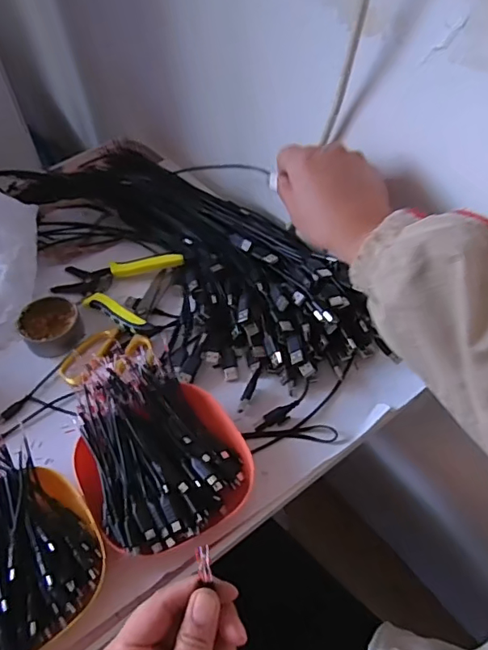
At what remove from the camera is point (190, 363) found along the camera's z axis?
51.9 centimetres

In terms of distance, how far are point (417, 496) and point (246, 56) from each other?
57.6 centimetres

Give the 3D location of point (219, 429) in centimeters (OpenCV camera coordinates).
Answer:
(-2.2, 9.2, 45.3)

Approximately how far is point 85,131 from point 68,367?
65.6 centimetres

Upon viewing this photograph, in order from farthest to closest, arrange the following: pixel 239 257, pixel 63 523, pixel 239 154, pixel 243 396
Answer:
pixel 239 154 > pixel 239 257 > pixel 243 396 > pixel 63 523

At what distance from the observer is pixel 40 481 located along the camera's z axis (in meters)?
0.429

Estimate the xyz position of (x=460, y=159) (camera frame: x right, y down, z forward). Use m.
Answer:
(0.156, -0.118, 0.392)

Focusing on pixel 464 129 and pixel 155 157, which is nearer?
pixel 464 129

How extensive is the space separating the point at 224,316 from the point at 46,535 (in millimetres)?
261

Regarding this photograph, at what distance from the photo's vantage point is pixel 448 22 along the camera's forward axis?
351 mm

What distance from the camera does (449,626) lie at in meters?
0.823

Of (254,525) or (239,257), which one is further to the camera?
(239,257)

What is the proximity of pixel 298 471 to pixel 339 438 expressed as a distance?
49 millimetres

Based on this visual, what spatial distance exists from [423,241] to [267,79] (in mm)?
290

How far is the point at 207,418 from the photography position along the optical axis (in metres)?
0.458

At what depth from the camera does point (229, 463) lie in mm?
438

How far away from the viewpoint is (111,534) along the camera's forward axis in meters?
0.394

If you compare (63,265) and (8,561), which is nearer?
(8,561)

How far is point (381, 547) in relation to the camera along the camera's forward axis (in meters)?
0.892

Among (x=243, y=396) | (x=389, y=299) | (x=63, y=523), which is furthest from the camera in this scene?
(x=243, y=396)

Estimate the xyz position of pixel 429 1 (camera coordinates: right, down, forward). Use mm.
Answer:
(119, -207, 356)

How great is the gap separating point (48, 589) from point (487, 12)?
46.8 centimetres

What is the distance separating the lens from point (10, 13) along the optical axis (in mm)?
1017
